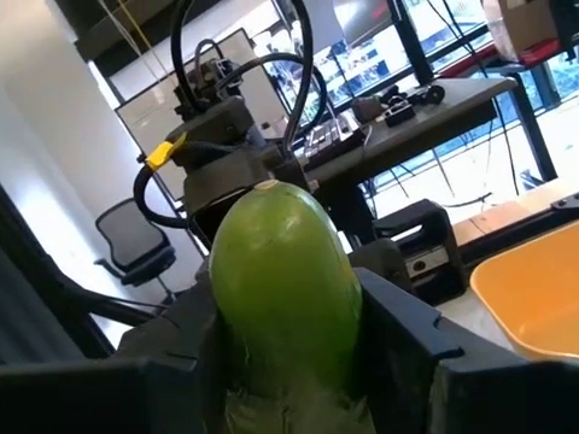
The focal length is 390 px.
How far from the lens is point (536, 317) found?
0.393 meters

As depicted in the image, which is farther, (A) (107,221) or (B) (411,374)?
(A) (107,221)

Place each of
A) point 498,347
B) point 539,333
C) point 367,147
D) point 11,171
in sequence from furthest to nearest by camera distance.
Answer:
point 11,171 > point 367,147 > point 539,333 > point 498,347

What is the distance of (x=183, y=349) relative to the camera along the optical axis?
62 mm

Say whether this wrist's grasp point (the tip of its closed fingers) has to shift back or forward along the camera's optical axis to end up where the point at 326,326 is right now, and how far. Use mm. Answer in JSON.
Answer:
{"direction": "back", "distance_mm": 30}

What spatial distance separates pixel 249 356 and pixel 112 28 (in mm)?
4007

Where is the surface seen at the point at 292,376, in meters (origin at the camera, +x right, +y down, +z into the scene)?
(0.000, 0.033, 0.081)

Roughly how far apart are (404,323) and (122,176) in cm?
378.4

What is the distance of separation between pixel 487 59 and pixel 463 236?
201.2 centimetres

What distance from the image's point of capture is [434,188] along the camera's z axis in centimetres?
306.7

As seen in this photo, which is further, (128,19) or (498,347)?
(128,19)

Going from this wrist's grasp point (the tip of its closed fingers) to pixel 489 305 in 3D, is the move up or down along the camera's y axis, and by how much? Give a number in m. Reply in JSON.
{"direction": "down", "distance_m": 0.059}

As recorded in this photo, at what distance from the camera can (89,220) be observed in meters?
3.556

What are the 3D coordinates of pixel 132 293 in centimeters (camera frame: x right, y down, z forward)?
(-139.9, 67.9, 337.4)

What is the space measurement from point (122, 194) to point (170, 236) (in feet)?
2.123

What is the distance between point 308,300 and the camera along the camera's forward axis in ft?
0.257

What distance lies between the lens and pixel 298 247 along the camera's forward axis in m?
0.078

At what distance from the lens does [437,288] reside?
0.702 ft

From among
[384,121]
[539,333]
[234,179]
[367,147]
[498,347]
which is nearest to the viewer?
[498,347]

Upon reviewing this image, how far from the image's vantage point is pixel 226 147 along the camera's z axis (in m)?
0.239

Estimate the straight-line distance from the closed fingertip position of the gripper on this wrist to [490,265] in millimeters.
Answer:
342

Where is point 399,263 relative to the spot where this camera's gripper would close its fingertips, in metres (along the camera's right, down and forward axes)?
(0.047, 0.003, 0.074)

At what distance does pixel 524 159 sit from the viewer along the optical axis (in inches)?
108.77

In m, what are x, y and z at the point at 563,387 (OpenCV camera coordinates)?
(0.026, 0.016, 0.039)

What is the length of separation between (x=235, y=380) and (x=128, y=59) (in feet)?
12.955

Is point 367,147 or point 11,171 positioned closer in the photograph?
point 367,147

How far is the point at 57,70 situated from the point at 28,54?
27.0 cm
